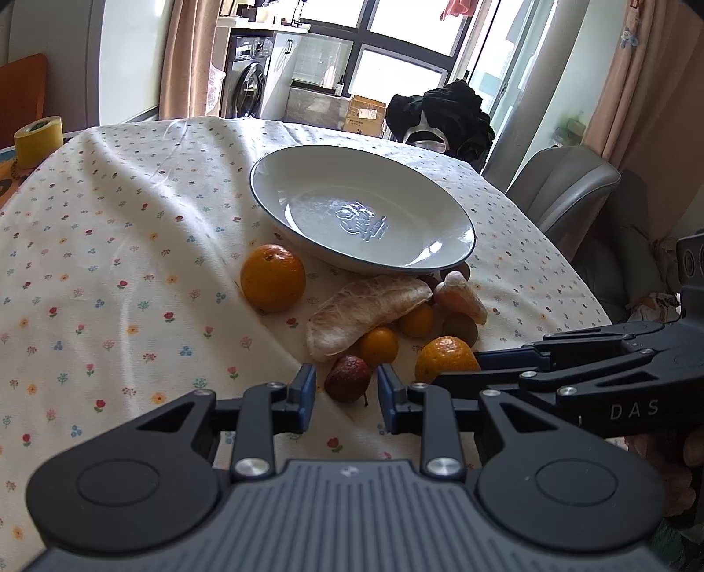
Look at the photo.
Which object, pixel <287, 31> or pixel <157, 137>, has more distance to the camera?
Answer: pixel <287, 31>
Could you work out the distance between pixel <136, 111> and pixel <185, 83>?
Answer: 0.229 m
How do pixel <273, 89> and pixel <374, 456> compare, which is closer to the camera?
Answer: pixel <374, 456>
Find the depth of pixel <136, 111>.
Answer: 0.786 m
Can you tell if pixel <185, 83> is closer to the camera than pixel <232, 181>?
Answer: no
